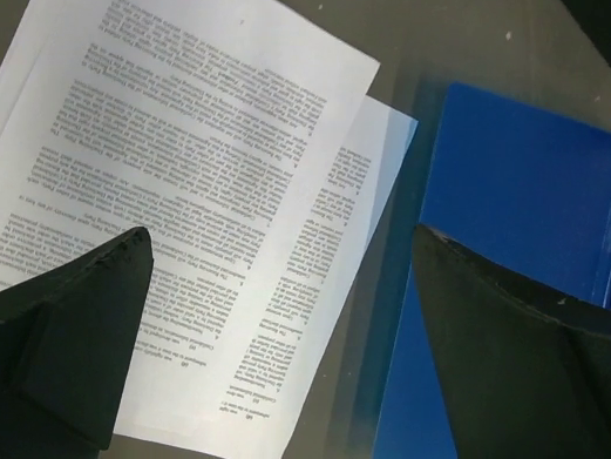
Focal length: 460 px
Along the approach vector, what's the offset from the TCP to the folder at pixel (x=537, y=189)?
0.169m

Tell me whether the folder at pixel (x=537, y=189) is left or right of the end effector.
Right

